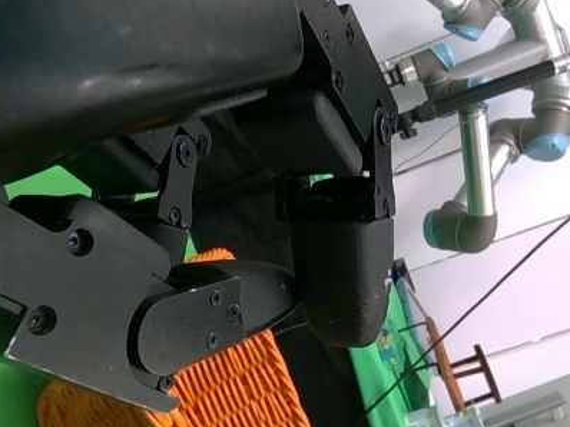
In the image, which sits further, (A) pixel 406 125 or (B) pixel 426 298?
(B) pixel 426 298

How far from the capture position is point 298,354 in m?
0.85

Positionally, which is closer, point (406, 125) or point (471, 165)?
point (406, 125)

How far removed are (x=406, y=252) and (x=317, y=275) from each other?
1.91 metres

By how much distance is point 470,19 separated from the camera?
1.52 metres

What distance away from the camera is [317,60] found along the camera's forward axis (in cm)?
11.8

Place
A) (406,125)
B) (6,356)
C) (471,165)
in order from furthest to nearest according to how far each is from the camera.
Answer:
(471,165), (406,125), (6,356)

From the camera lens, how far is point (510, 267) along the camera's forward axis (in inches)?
78.20

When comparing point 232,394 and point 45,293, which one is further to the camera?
point 232,394

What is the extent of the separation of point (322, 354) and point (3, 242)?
2.638ft

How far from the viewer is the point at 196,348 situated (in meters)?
0.12

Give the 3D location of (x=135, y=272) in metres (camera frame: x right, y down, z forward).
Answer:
(-0.026, 0.010, 0.099)

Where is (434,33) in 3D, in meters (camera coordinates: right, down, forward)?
(0.490, -0.587, 1.821)

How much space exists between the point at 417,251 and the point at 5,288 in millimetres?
1996

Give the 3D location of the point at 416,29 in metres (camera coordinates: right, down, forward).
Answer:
(0.429, -0.601, 1.824)

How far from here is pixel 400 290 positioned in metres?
1.61

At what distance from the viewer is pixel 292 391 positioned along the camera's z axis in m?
0.42

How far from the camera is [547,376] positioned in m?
1.96

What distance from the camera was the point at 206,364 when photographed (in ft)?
1.35

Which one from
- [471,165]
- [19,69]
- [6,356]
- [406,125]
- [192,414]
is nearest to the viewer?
[19,69]

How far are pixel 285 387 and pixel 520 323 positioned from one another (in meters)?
1.75

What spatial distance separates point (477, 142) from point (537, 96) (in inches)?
15.18

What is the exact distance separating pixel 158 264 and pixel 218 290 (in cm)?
2.1
